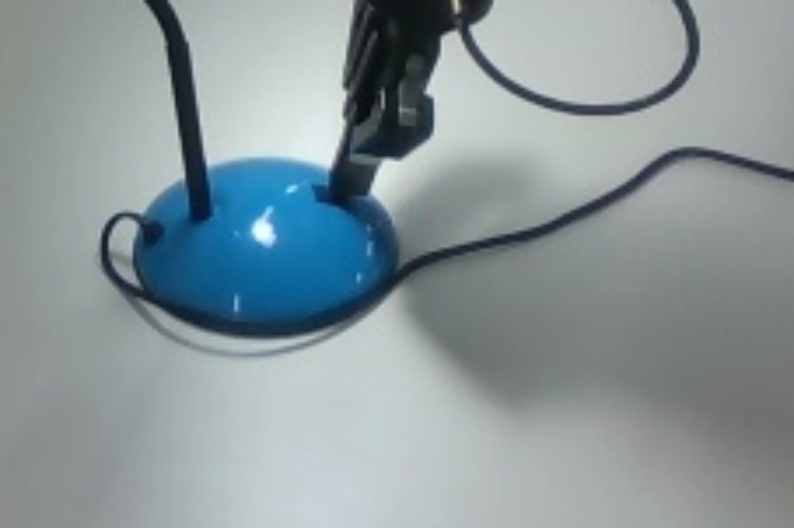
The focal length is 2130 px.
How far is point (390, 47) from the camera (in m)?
1.030
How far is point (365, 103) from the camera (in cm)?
106.5
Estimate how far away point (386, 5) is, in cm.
101.0
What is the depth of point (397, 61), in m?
1.020
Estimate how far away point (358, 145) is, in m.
1.057
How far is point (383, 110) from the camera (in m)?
1.019
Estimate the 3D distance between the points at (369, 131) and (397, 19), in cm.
6.1
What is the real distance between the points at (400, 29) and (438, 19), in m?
0.019
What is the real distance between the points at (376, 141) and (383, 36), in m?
0.052
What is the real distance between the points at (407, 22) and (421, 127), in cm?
5.1
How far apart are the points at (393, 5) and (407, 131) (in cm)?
6.1
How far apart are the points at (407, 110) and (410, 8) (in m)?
0.050
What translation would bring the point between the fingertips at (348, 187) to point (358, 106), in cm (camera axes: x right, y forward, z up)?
-0.1, -5.3, 4.1
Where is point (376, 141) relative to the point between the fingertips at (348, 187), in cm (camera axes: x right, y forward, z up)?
0.5, -8.1, 2.4
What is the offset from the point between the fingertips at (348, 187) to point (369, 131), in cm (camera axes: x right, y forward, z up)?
0.1, -8.0, 2.9
